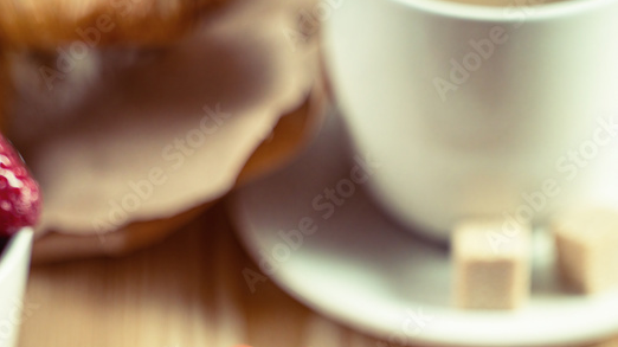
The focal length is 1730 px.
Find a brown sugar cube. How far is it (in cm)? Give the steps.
Pixel: (490, 264)
Edge pixels: (489, 309), (491, 219)
Span in the image = √((491 − 489)² + (309 − 219)²) = 90 px
Physical span ≈ 2.9 cm
Depth = focal length × physical span / span in the image = 1730 × 2.9 / 90 = 55.7 cm
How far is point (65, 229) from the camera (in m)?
0.584
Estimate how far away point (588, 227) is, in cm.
55.6
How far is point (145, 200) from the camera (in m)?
0.596
